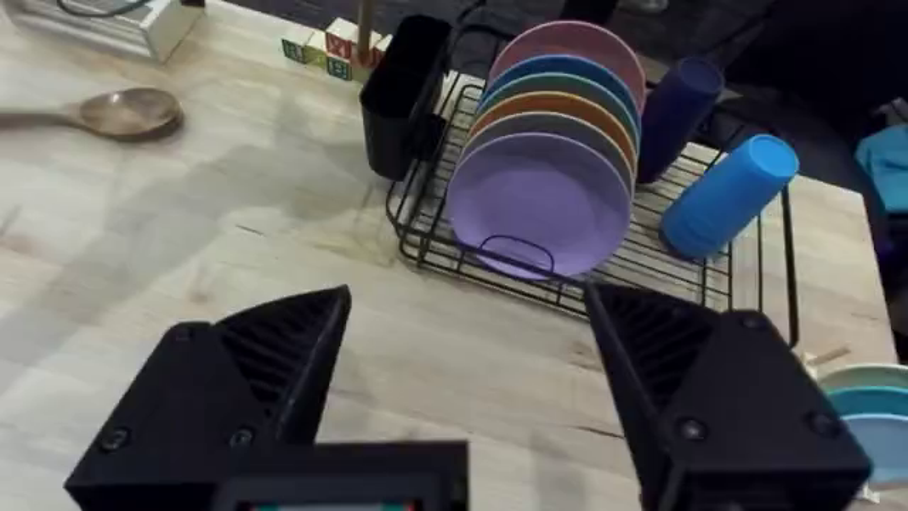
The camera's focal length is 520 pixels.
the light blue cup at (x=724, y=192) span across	6.8 cm.
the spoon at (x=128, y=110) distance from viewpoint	57.6 cm.
